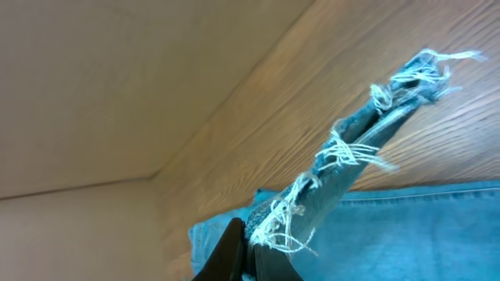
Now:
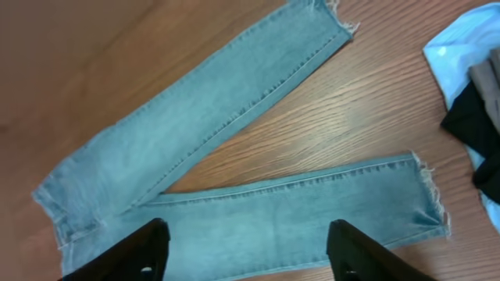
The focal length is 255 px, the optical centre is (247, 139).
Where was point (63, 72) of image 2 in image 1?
[195, 126]
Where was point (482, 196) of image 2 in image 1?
out of view
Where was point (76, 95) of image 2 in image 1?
[204, 143]
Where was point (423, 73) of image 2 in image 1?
out of view
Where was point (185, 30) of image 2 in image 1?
[287, 77]
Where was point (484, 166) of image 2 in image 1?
out of view
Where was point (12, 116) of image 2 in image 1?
[162, 163]
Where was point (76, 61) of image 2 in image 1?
[204, 116]
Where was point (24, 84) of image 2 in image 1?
[170, 138]
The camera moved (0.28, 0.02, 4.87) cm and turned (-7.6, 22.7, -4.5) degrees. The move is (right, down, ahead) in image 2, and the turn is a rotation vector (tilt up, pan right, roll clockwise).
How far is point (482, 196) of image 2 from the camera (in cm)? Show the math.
Match in image 1: out of view, so can't triangulate
Depth ≈ 34.6 cm
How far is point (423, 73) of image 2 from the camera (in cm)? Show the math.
Match in image 1: out of view, so can't triangulate
Depth ≈ 37.7 cm
